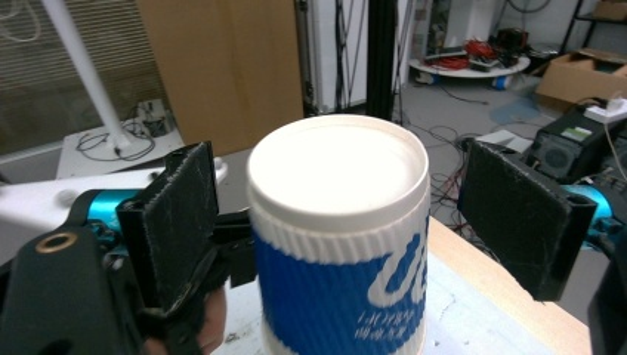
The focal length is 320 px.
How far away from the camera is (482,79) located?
2625mm

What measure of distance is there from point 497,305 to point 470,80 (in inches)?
104.54

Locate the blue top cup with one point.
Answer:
[348,289]

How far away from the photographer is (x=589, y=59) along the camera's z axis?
2057mm

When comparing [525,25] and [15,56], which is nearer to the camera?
[15,56]

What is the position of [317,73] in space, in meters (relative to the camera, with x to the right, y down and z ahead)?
(0.021, -0.593, 1.837)

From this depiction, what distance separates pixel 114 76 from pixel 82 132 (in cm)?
49.8

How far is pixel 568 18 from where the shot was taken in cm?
248.5

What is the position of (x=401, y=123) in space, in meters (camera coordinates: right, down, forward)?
(0.578, -0.352, 2.116)

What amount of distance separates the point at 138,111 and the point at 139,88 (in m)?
0.15

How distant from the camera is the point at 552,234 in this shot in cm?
7.2

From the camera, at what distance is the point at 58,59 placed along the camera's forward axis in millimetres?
1835

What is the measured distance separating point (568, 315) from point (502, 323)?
0.08 m

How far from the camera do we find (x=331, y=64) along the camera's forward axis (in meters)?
1.83

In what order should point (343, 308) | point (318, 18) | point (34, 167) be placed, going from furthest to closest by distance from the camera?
point (34, 167) > point (318, 18) > point (343, 308)

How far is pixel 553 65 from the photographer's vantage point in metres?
2.02

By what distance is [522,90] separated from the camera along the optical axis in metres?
2.40

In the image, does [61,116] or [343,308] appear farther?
[61,116]
